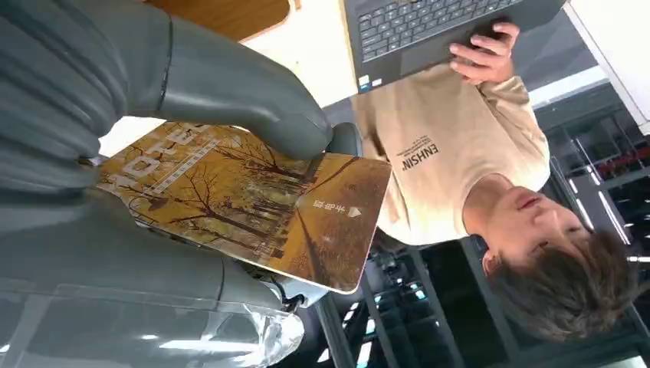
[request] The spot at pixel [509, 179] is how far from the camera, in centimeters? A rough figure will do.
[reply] Depth: 71 centimeters.
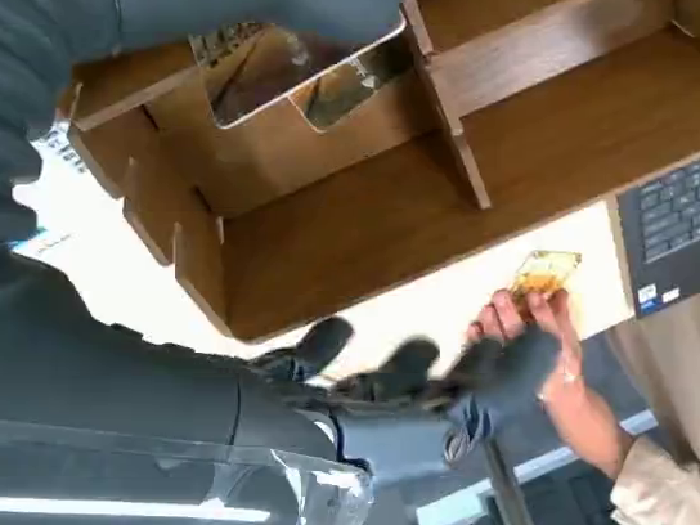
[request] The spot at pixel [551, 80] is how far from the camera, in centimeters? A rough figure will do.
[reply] Depth: 22 centimeters.
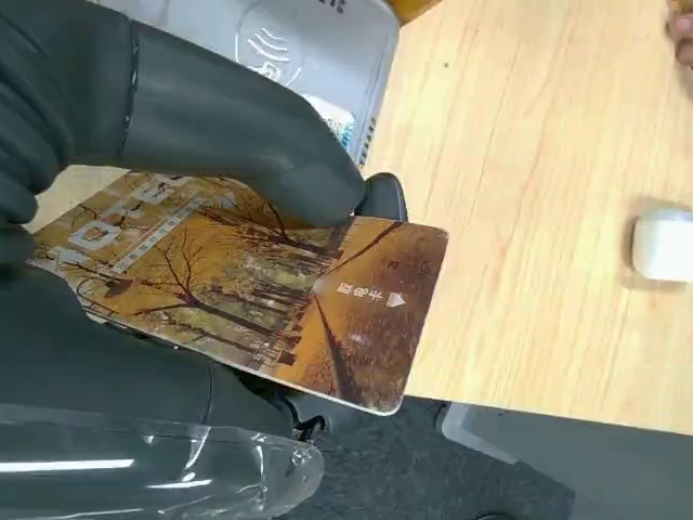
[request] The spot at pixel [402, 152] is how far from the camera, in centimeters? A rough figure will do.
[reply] Depth: 22 centimeters.
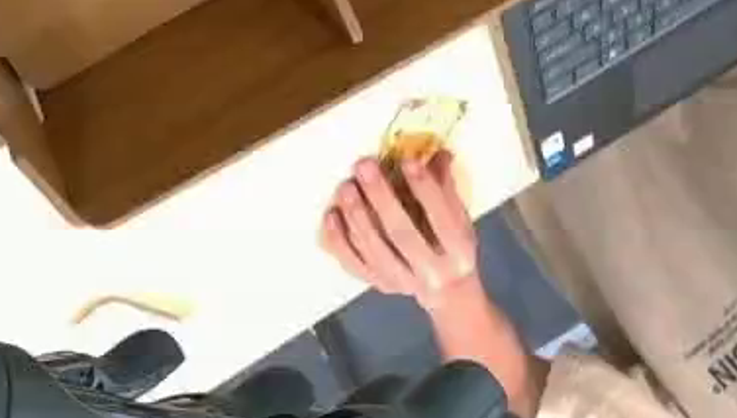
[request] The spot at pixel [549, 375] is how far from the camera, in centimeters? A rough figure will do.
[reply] Depth: 76 centimeters.
